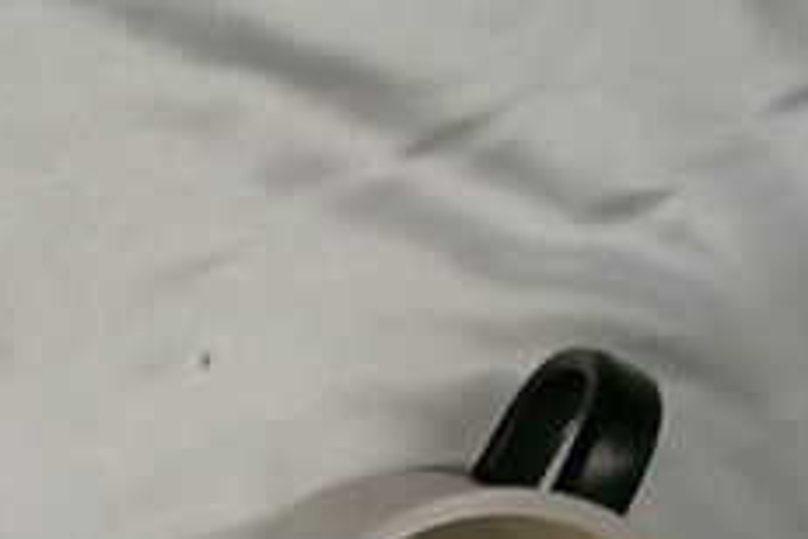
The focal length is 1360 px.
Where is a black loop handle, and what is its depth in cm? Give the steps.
Pixel: (585, 407)
Edge pixels: (557, 488), (588, 352)
Apparent size = √((588 − 557)² + (488 − 352)²) = 139 px
Physical size ≈ 3.0 cm
Depth = focal length × physical size ÷ apparent size = 1360 × 3.0 ÷ 139 = 29.4 cm
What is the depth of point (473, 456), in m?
0.34
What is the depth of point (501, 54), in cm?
33.5
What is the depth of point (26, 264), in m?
0.33
